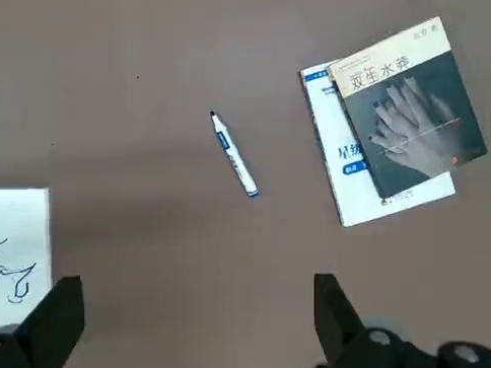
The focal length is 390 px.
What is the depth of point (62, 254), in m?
0.574
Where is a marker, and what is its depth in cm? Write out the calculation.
Location: (232, 152)
Endpoints: (211, 112), (254, 195)
Size in pixels = sqrt((254 - 211)^2 + (195 - 112)^2) = 93 px
Actual size: about 13.6 cm
Depth = focal length * actual size / size in pixels = 390 * 13.6 / 93 = 57.0 cm
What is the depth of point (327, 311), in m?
0.118
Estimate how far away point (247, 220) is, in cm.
58.0
